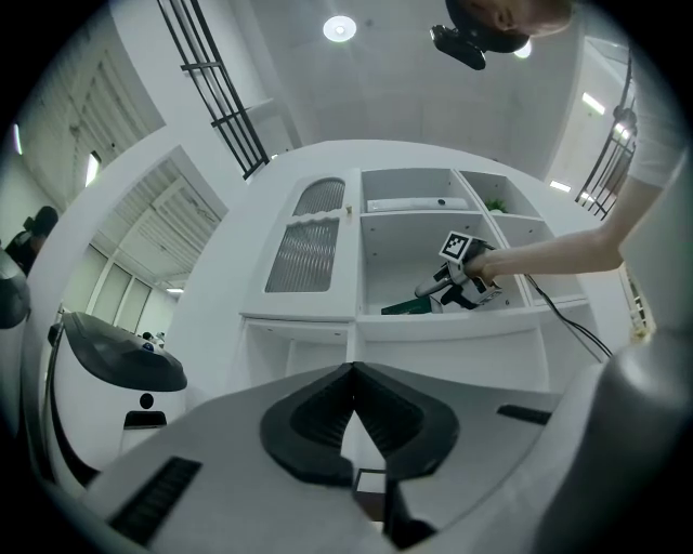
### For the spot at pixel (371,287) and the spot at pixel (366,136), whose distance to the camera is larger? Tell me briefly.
The spot at pixel (366,136) is the farther one.

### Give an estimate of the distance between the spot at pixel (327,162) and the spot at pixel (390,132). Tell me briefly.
Around 259.1 centimeters.

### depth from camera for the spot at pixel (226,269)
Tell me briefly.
Roughly 83.7 centimeters from the viewpoint.

